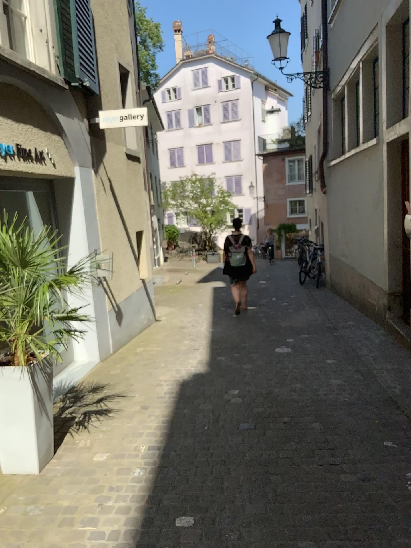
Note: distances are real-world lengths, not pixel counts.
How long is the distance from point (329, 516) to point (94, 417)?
202 centimetres

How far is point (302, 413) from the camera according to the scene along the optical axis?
3.53 m

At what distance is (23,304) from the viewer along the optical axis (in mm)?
3025

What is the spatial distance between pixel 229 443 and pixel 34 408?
1285 mm

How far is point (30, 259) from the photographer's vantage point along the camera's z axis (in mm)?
2826

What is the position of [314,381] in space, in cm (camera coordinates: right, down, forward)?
(99, 100, 421)

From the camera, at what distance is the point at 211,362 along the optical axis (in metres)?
4.99

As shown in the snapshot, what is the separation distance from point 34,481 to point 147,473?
0.68m

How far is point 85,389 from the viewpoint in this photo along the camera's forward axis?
429 cm

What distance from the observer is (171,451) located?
303 centimetres

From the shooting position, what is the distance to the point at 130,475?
109 inches

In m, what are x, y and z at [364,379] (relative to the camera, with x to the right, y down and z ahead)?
(1.43, 0.97, 4.17)

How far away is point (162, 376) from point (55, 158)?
7.77 ft

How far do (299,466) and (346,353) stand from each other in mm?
2388

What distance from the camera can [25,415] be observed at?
9.18 feet

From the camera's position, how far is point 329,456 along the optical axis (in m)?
2.88

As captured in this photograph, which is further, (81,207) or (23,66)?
(81,207)

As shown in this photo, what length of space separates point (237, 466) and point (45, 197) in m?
3.36

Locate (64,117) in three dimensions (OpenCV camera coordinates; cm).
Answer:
(-143, -156, 462)
